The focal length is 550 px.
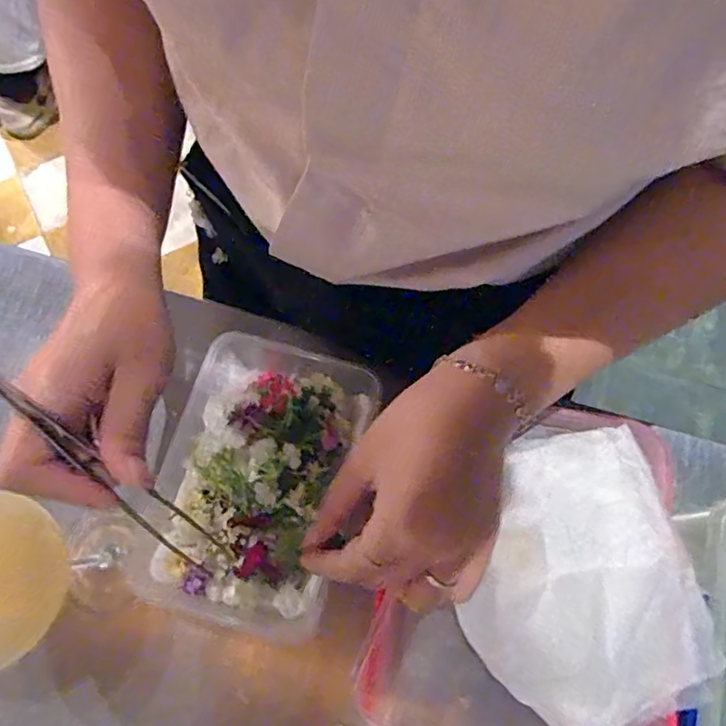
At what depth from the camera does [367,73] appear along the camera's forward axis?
0.633 feet

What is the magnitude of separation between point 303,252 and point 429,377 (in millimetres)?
92

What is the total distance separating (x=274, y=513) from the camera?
1.194 ft

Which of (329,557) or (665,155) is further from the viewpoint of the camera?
(329,557)

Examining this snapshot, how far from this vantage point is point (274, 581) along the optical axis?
0.350 meters

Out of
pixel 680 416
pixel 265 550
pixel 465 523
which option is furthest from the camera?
pixel 680 416

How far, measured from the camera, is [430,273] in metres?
0.283

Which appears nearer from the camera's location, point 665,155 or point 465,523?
point 665,155

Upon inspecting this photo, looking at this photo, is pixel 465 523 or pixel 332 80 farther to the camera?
pixel 465 523

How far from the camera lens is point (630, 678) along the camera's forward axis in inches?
11.69

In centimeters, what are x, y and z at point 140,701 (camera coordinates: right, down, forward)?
(-15.5, 23.5, 37.9)

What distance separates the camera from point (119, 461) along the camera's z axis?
0.243 meters

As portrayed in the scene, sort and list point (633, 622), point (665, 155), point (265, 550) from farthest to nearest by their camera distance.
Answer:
point (265, 550), point (633, 622), point (665, 155)

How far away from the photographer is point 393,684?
30.6cm

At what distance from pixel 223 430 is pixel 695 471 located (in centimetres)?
35.9

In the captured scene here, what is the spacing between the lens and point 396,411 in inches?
11.34

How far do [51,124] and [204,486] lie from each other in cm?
142.8

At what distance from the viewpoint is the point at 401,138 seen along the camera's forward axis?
0.210 m

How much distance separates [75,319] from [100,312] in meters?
0.012

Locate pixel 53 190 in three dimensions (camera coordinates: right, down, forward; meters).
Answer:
(-0.770, -0.429, 1.359)

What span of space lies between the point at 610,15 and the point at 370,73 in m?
0.078

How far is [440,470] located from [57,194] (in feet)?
4.742

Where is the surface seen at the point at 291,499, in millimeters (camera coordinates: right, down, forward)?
(-48, 91, 366)
